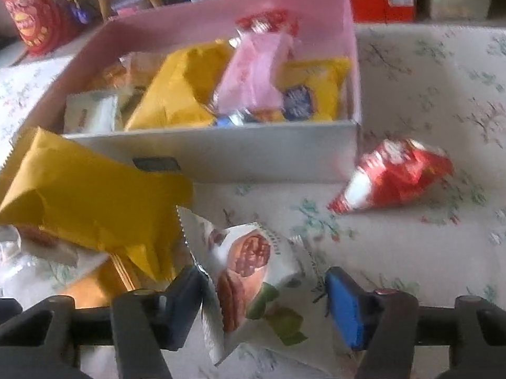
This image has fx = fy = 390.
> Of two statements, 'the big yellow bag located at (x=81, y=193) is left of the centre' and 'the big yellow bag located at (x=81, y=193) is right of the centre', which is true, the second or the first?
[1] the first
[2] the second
1
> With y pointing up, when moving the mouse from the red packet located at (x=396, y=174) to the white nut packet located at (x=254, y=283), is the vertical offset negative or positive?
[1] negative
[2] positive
1
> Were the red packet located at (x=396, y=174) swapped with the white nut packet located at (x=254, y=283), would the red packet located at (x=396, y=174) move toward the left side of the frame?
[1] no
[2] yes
2
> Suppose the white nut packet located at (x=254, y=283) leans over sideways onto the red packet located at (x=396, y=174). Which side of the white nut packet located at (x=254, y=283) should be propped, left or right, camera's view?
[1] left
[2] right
2
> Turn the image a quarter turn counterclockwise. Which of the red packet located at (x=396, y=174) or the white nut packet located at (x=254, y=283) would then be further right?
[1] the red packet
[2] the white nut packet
2
